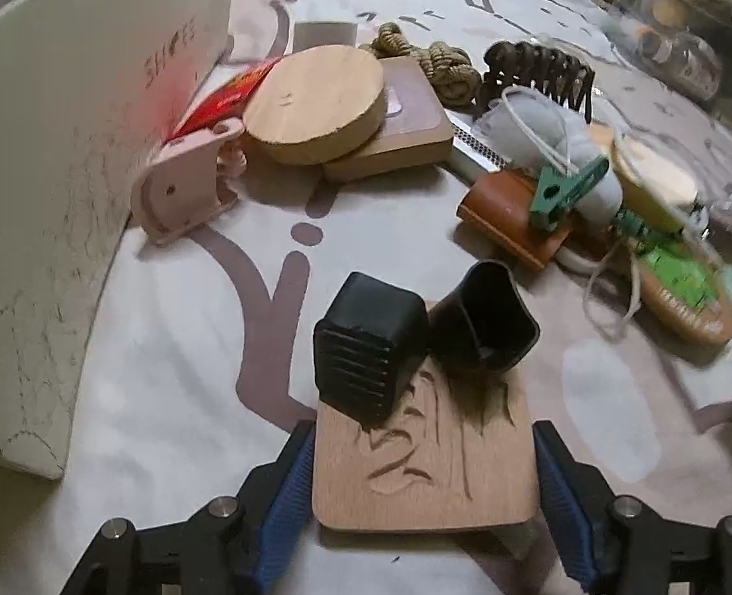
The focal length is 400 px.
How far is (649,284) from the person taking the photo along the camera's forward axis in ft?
0.50

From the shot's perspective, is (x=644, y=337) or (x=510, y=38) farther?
(x=510, y=38)

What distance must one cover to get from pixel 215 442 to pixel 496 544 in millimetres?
94

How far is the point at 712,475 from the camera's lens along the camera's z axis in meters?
0.12

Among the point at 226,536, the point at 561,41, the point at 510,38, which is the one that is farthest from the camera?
the point at 561,41

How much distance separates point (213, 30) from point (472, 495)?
0.939ft

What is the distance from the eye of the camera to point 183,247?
15.3 cm

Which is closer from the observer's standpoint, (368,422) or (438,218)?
(368,422)

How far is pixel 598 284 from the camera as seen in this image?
16.9 centimetres

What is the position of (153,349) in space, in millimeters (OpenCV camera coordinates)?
(-77, 17, 127)

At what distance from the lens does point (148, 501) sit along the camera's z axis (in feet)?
0.32

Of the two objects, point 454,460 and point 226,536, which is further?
point 454,460

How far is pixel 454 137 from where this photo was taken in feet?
0.61

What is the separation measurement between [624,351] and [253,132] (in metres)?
0.19

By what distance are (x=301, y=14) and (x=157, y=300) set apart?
30.3cm

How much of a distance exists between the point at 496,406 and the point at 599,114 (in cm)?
30.3

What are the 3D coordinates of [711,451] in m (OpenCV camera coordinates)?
(0.160, 0.071, 0.123)

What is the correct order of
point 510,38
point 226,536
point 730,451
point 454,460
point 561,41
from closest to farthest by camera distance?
point 226,536, point 454,460, point 730,451, point 510,38, point 561,41

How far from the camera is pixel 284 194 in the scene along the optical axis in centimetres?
17.6

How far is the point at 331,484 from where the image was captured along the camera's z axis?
0.10 meters

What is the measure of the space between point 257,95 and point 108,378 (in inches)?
5.36

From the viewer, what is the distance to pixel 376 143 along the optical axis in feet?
0.55

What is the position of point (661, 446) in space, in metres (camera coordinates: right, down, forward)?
(0.122, 0.061, 0.124)
